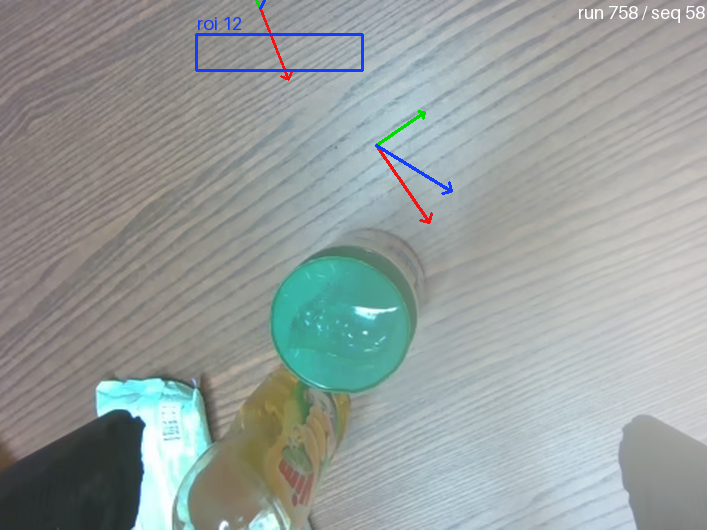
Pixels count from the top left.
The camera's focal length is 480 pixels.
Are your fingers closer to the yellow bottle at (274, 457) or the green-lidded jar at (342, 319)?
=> The green-lidded jar.
